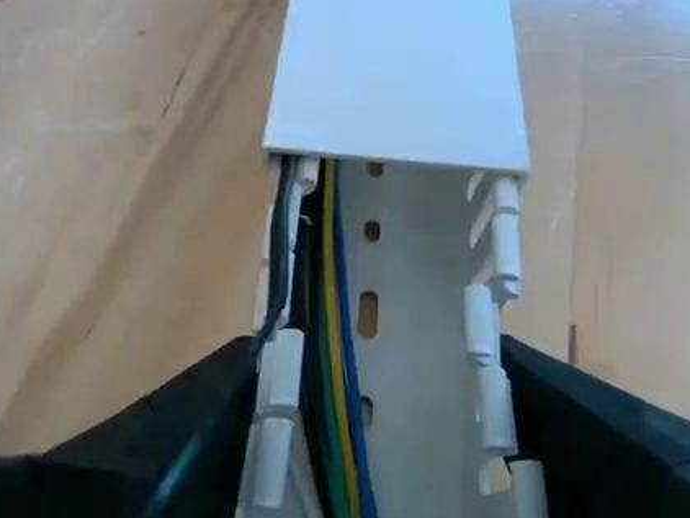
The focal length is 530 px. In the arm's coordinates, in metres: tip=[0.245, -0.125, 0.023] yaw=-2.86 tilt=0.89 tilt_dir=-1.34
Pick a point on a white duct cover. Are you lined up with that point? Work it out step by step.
White duct cover: pixel (399, 59)
Where the gripper would land if it went straight down: (346, 385)
Gap right in the image: about 0.007 m
Gap up in the image: about 0.055 m
Image right, in the arm's axes = (cos(yaw), sin(yaw)) = (cos(-2.86), sin(-2.86)) = (-0.961, -0.278)
Image up, in the arm's axes = (-sin(yaw), cos(yaw)) = (0.278, -0.961)
Move = gap right * image right + gap up * image up = 0.007 * (-0.961, -0.278) + 0.055 * (0.278, -0.961) = (0.009, -0.055) m
Goal = tip + move = (0.245, -0.125) + (0.009, -0.055) = (0.254, -0.180) m
Length of the move = sqrt(0.009^2 + (-0.055)^2) = 0.056 m
Lined up (within 0.02 m)? 0.056 >= 0.02, so no
